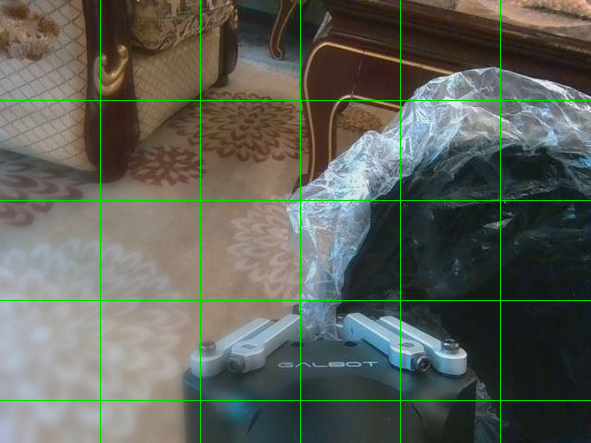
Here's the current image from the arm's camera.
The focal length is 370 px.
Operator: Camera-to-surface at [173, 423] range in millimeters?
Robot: 524 mm
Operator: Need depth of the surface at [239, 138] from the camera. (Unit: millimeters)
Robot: 1247 mm
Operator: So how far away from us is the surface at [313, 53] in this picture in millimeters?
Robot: 770 mm
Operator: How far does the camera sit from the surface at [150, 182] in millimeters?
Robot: 966 mm
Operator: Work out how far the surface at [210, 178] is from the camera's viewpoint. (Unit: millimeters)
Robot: 1029 mm
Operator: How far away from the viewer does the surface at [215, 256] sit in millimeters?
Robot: 800 mm
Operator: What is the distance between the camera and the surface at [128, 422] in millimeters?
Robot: 516 mm
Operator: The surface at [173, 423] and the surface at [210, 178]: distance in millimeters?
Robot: 662 mm
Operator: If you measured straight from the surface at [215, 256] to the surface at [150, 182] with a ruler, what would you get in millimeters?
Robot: 326 mm
